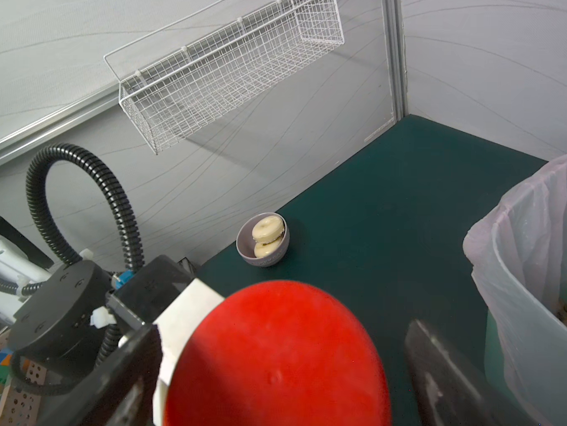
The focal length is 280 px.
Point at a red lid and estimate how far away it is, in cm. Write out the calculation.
Location: (280, 364)
Opposite edges: (179, 358), (379, 358)
Size in the image = 379 - 179 = 200 px
True size ≈ 6.1 cm
Depth = focal length · true size / size in the image = 280 · 6.1 / 200 = 8.5 cm
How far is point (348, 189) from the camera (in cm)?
70.6
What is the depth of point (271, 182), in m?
0.760
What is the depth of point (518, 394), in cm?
21.0
